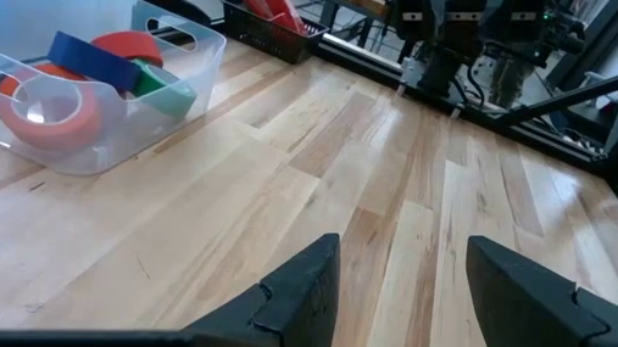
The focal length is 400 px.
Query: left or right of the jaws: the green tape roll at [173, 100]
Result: Left.
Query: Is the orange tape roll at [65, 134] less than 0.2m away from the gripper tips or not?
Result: No.
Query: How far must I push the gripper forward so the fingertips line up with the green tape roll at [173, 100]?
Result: 263mm.
